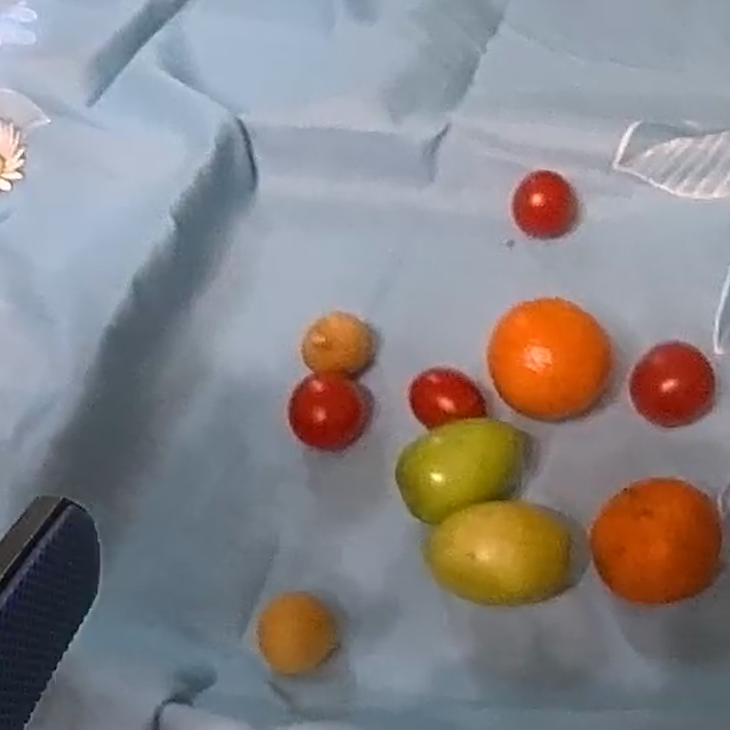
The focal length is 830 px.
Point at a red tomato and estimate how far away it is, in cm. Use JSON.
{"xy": [670, 382], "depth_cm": 28.6}
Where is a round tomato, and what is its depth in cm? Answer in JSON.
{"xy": [441, 394], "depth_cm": 29.6}
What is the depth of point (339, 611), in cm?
25.8
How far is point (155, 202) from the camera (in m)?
0.371
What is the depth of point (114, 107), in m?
0.459
